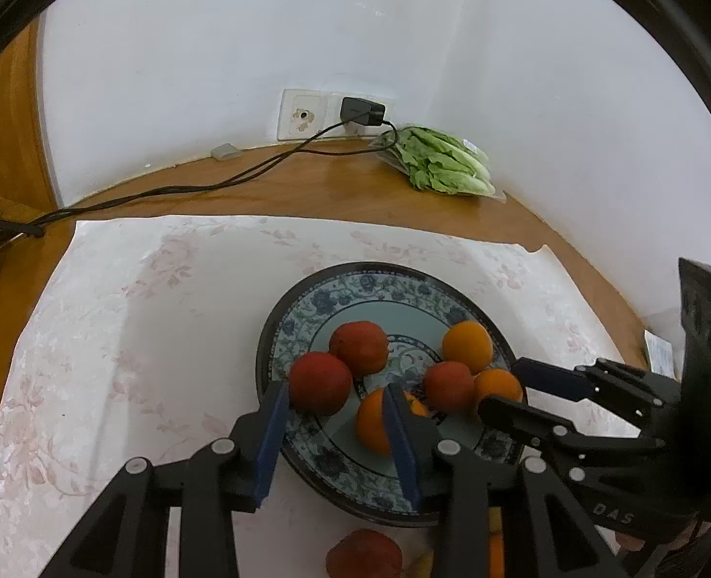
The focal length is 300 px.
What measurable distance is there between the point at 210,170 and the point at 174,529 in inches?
14.45

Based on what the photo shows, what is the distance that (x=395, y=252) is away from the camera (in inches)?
10.72

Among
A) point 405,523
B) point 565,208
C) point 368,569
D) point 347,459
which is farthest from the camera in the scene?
point 565,208

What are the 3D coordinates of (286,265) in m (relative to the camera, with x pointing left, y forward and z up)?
(0.052, 0.222, 0.018)

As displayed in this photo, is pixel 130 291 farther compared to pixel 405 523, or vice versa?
pixel 130 291

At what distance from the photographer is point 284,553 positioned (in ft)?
0.299

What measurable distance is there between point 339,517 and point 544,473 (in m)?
0.099

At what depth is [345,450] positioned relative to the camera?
0.434 ft

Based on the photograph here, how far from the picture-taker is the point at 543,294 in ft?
0.988

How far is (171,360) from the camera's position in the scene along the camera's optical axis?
0.142 m

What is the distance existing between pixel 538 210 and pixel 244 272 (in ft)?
2.041

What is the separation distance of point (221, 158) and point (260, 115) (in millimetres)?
91

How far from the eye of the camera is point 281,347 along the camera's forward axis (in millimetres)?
157

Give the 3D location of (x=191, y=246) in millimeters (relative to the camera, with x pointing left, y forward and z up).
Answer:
(129, 211, 36)

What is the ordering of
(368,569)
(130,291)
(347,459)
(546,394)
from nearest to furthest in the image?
(368,569)
(347,459)
(130,291)
(546,394)

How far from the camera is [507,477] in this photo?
0.209 feet

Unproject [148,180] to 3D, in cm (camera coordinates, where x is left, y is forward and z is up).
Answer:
(24.8, 28.3, 13.9)

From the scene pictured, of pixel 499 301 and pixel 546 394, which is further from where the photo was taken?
pixel 499 301

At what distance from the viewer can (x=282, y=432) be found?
0.308 ft

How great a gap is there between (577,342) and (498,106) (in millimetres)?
530

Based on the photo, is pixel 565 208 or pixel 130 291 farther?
pixel 565 208

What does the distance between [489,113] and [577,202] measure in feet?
0.885

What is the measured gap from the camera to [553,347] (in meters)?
0.243
